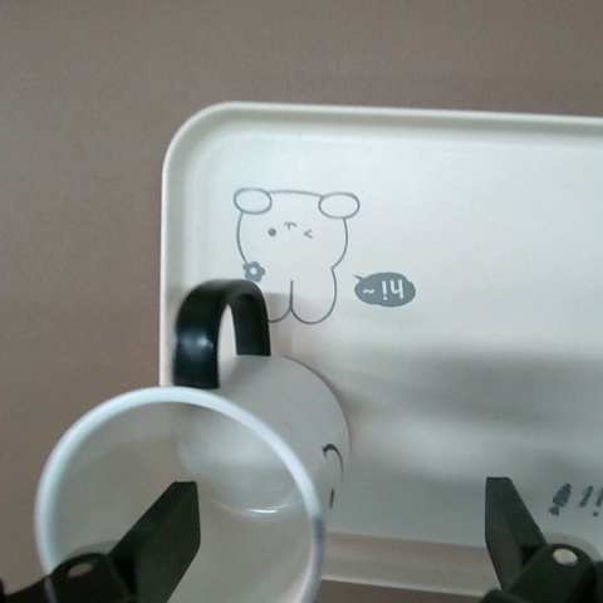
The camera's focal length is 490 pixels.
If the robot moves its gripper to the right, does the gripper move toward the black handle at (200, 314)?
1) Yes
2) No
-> 2
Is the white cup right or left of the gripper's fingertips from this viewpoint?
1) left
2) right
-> 1
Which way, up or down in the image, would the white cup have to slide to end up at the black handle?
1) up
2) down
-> 1
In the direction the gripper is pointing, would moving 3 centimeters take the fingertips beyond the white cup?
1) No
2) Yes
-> 1
